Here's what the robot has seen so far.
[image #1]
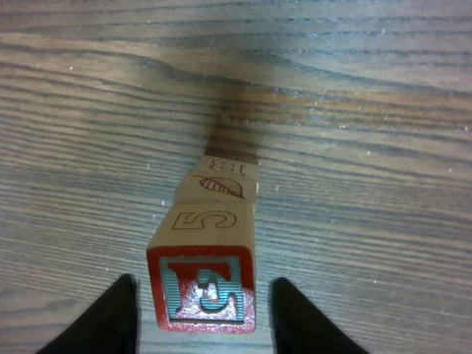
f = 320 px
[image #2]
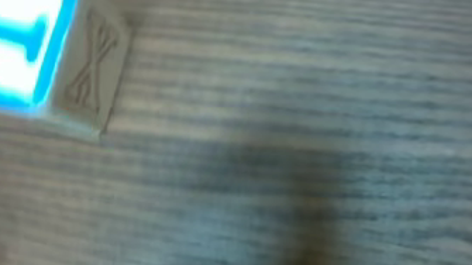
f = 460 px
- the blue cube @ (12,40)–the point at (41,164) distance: 3.9 cm.
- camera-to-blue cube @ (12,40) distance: 9.4 cm.
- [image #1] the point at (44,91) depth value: 16.5 cm.
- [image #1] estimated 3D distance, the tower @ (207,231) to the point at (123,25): 11.8 cm.
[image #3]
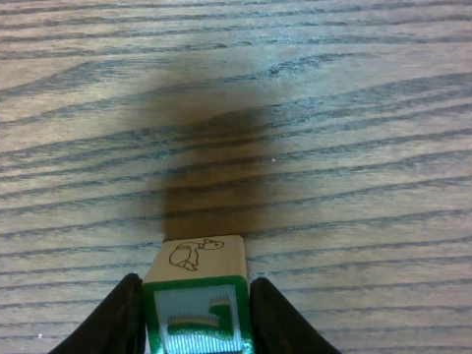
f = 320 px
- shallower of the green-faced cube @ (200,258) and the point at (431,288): The green-faced cube @ (200,258).
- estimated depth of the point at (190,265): 9.3 cm.
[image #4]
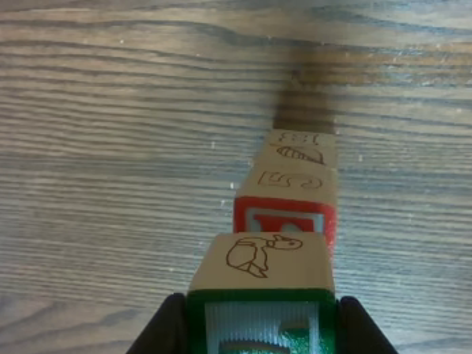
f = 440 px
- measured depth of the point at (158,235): 24.2 cm.
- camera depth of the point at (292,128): 20.6 cm.
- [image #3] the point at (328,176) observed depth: 11.3 cm.
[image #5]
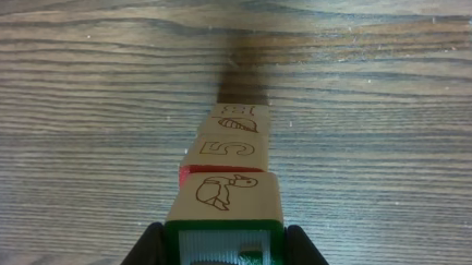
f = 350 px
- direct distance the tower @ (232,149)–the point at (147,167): 10.6 cm.
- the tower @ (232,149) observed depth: 13.1 cm.
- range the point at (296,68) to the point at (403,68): 5.6 cm.
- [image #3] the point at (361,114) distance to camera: 11.0 cm.
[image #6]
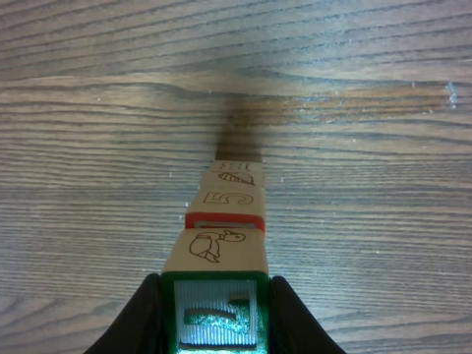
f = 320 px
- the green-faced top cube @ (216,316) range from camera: 8.6 cm.
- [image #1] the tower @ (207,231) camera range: 9.5 cm.
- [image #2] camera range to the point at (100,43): 10.9 cm.
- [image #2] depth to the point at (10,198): 12.1 cm.
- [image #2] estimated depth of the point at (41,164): 12.2 cm.
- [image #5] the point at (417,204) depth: 20.9 cm.
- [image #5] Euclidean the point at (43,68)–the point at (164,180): 9.8 cm.
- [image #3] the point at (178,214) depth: 11.5 cm.
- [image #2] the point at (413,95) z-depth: 11.3 cm.
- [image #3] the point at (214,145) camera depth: 11.1 cm.
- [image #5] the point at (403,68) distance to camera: 18.6 cm.
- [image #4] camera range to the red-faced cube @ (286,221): 12.7 cm.
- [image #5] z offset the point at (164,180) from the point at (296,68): 3.0 cm.
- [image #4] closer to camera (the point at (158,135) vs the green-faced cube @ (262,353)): The green-faced cube @ (262,353).
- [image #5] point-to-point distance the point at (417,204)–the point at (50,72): 23.1 cm.
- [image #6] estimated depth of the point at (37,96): 20.0 cm.
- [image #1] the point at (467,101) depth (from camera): 15.6 cm.
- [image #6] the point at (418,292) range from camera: 21.6 cm.
